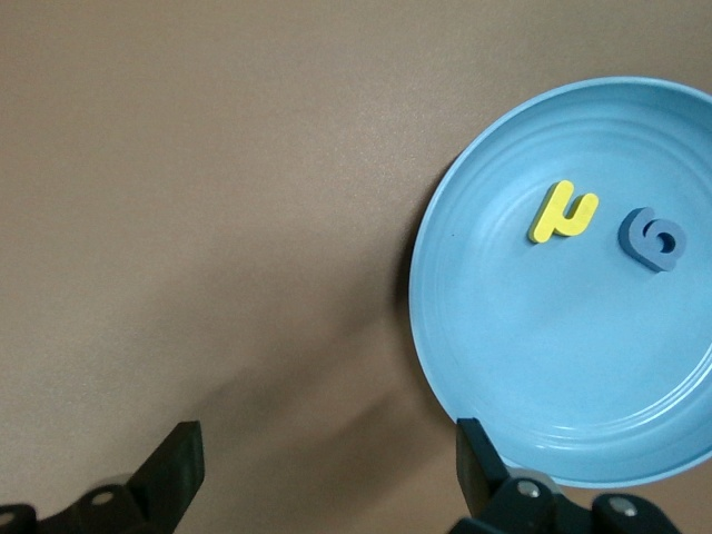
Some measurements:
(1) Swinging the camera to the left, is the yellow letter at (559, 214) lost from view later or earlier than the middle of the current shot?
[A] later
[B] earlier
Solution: [B]
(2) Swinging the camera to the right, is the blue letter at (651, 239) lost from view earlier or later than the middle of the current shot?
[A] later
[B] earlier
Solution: [A]
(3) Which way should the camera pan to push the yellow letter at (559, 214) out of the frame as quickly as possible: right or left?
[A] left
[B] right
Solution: [A]
